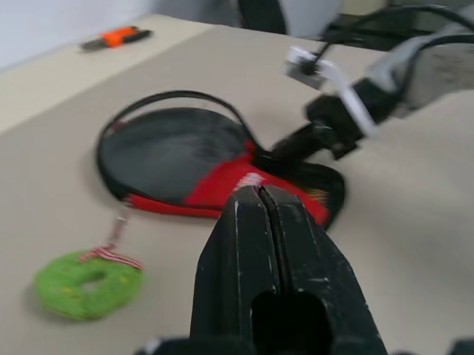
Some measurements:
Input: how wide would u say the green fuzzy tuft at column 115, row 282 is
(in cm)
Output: Around 4.8cm across.
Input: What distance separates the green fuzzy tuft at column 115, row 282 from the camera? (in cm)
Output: I'd say 26.8cm.
